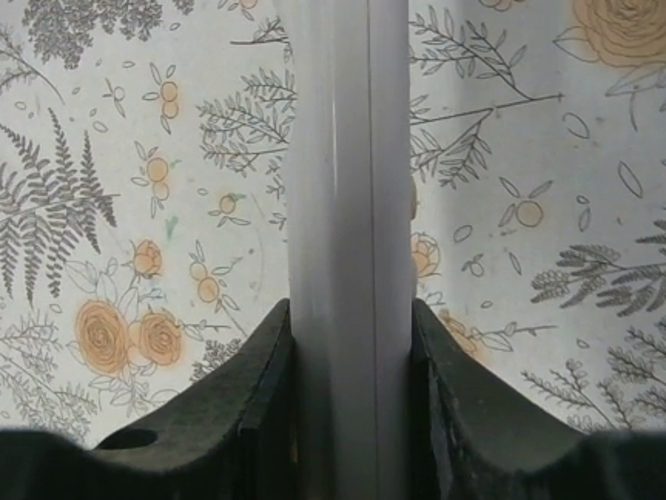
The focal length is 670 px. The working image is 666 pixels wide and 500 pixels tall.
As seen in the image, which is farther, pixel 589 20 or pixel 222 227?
pixel 222 227

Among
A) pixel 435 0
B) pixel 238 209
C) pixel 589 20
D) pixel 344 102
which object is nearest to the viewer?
pixel 344 102

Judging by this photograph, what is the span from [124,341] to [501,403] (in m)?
0.287

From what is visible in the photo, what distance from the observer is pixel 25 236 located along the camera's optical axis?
36.8 cm

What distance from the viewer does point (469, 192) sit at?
0.788ft

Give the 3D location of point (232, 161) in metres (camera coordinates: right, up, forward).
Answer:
(-0.044, 0.039, 0.291)

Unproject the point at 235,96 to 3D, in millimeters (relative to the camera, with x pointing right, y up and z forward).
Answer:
(-41, 65, 284)

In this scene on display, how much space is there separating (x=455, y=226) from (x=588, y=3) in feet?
0.286

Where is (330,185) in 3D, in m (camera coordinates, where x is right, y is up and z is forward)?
(0.000, 0.010, 0.100)

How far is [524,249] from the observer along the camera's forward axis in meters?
0.234

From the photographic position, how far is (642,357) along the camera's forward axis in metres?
0.220

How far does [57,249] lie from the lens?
356mm

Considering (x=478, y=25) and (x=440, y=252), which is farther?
(x=440, y=252)

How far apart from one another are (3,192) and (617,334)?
32.0 cm

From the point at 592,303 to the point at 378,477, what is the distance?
0.146m

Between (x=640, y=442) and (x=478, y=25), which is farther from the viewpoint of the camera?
(x=478, y=25)

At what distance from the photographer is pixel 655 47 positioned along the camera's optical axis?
0.202 meters

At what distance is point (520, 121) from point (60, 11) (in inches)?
9.18

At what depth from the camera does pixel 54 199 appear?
0.352m

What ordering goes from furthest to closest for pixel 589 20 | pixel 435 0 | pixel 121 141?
pixel 121 141 > pixel 435 0 > pixel 589 20

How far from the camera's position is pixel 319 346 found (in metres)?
0.107

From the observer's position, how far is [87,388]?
1.192 ft
